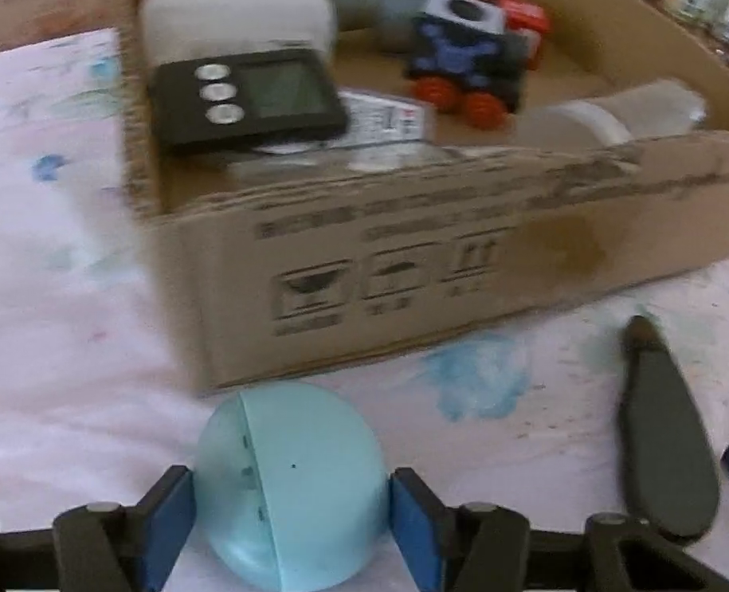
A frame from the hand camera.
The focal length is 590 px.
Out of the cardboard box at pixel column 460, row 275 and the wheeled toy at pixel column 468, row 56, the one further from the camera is the wheeled toy.
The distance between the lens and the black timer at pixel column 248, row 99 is 208 millimeters.
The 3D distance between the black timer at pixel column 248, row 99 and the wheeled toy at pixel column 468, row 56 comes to 89 millimeters.
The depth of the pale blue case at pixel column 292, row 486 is 131 millimeters.
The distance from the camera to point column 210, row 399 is 173 millimeters.
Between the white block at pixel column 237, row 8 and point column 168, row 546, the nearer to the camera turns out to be point column 168, row 546.
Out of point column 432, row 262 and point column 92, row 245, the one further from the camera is point column 92, row 245.
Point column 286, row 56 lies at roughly 229 millimeters from the camera.
